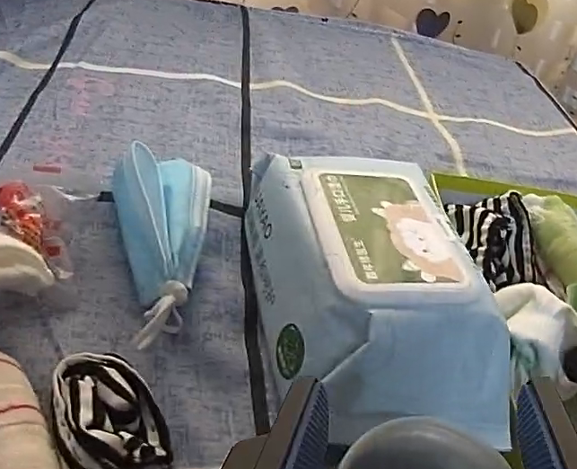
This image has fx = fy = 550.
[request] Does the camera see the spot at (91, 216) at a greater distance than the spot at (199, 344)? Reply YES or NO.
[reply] YES.
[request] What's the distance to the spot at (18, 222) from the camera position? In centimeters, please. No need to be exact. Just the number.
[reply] 26
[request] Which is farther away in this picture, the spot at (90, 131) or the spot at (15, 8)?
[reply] spot at (15, 8)
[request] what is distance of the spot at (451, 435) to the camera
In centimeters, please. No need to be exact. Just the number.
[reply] 18
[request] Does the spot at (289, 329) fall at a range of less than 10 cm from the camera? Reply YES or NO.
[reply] NO.
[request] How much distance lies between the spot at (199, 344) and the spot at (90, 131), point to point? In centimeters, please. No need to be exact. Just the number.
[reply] 18
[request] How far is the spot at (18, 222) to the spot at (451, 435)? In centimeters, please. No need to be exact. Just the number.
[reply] 22
